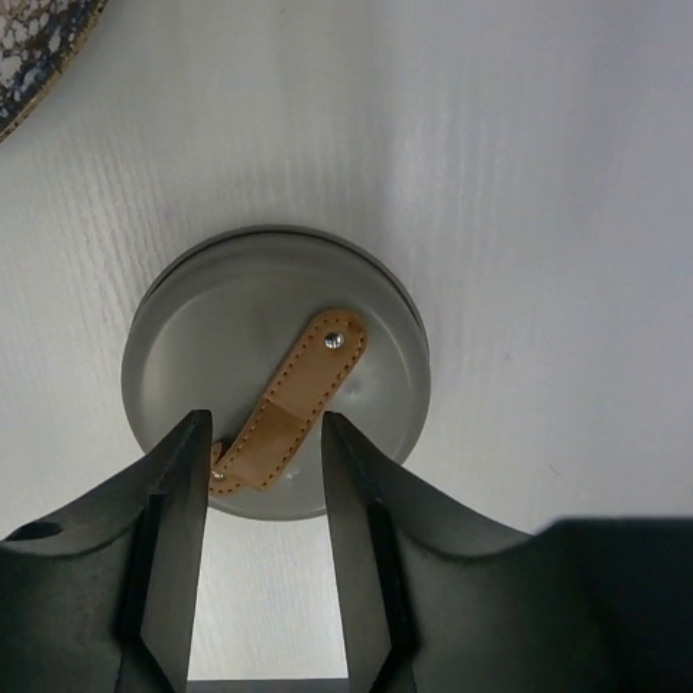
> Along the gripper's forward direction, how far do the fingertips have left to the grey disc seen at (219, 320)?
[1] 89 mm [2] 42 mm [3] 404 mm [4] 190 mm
[2]
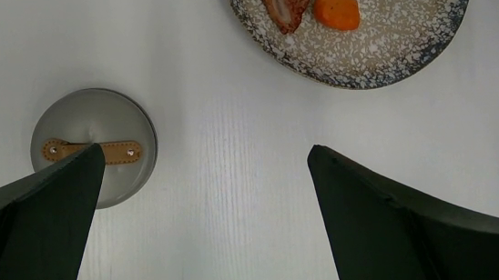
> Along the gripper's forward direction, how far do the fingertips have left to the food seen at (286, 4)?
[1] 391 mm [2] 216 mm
[2]
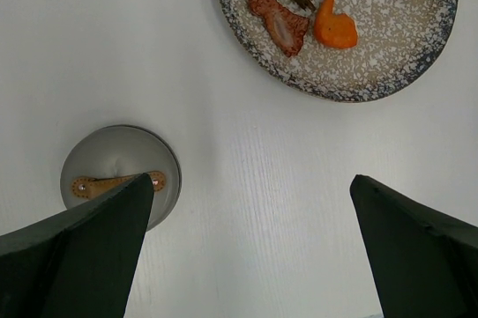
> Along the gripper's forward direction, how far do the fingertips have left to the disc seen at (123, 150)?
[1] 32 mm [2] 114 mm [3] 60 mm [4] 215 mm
[2]
